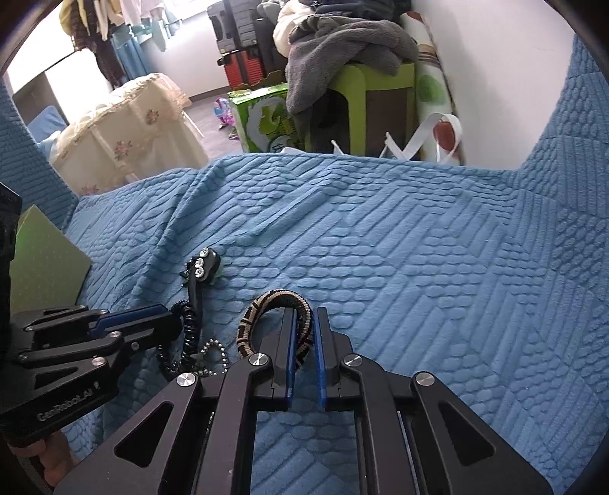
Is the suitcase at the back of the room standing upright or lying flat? Standing upright
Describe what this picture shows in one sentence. Black gripper jaws reach toward a coiled, banded ring on a blue quilted cover, with a dark beaded item beside it and a cluttered room with luggage, clothes and a cloth-draped piece of furniture behind.
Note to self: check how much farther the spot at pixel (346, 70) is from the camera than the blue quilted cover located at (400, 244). About 20.0cm
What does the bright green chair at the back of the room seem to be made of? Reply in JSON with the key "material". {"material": "plastic"}
